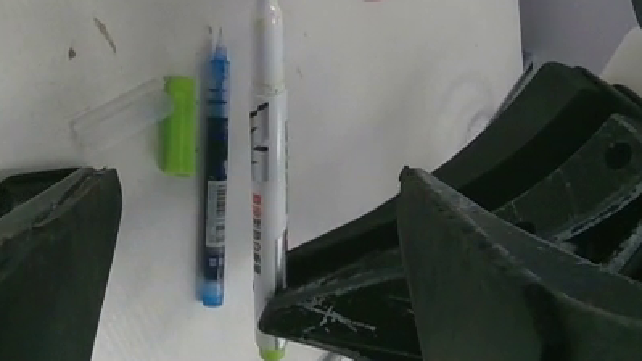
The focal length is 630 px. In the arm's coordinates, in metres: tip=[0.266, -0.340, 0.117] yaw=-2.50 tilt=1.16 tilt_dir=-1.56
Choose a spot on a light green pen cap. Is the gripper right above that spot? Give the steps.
Light green pen cap: at (177, 161)
Going straight down, the gripper lands at: (20, 151)
Offset right in the image ~ 0.064 m
Offset up in the image ~ -0.009 m
Image right, in the arm's axes = (cos(yaw), sin(yaw)) = (cos(-2.50), sin(-2.50)) = (-0.801, -0.598)
Image up, in the arm's axes = (-sin(yaw), cos(yaw)) = (0.598, -0.801)
Move = offset right * image right + offset up * image up = 0.064 * (-0.801, -0.598) + (-0.009) * (0.598, -0.801) = (-0.057, -0.031) m
Target = tip + move = (0.266, -0.340) + (-0.057, -0.031) = (0.209, -0.371) m
Distance to move = sqrt((-0.057)**2 + (-0.031)**2) = 0.065 m
Lined up (within 0.02 m)? 0.065 >= 0.02, so no
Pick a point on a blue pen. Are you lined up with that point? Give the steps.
Blue pen: at (216, 107)
Going straight down, the gripper lands at: (20, 151)
Offset right in the image ~ 0.090 m
Offset up in the image ~ 0.012 m
Image right, in the arm's axes = (cos(yaw), sin(yaw)) = (cos(-2.50), sin(-2.50)) = (-0.801, -0.598)
Image up, in the arm's axes = (-sin(yaw), cos(yaw)) = (0.598, -0.801)
Move = offset right * image right + offset up * image up = 0.090 * (-0.801, -0.598) + 0.012 * (0.598, -0.801) = (-0.065, -0.063) m
Target = tip + move = (0.266, -0.340) + (-0.065, -0.063) = (0.201, -0.403) m
Distance to move = sqrt((-0.065)**2 + (-0.063)**2) = 0.091 m
Lined up (within 0.02 m)? 0.091 >= 0.02, so no
